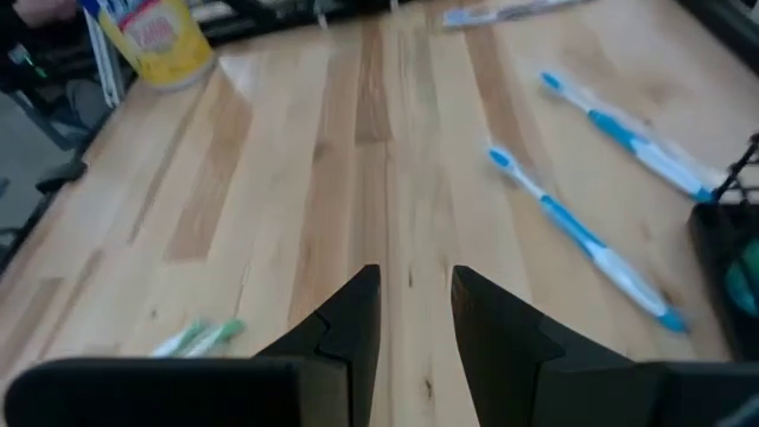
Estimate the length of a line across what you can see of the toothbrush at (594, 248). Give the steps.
Real size ≈ 17.9 cm
Opposite edges: (490, 147), (682, 332)
Apparent size = √((682 - 490)² + (332 - 147)²) = 267 px
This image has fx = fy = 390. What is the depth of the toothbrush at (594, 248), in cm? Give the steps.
Distance from the camera = focal length × real size / apparent size = 390 × 17.9 / 267 = 26.1 cm
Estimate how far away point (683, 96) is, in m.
0.333
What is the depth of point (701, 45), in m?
0.367
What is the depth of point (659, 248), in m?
0.257
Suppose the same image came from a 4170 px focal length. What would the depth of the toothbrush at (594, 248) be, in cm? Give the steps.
Distance from the camera = focal length × real size / apparent size = 4170 × 17.9 / 267 = 279.6 cm
